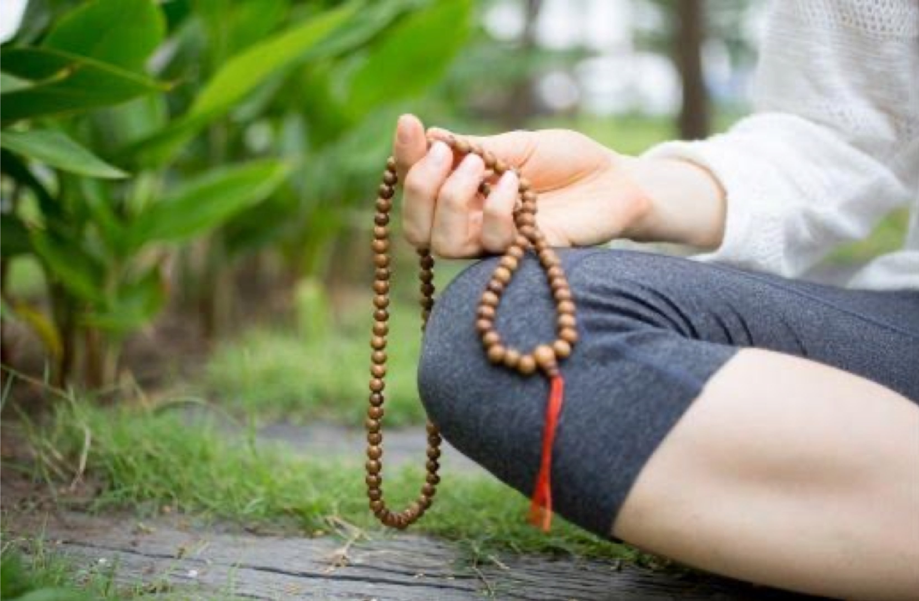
(1) depth from camera for the red tassel
Give it in cm. Leave out the unit.
Solution: 106.9
(2) What is the maximum extent of the red tassel (cm)? Leave out the unit.
Solution: 8.2
(3) Give me the direct distance from the beaded necklace near (484, 329) to the red tassel near (546, 462). Give it in cm. Leave out the unit.
Solution: 7.9
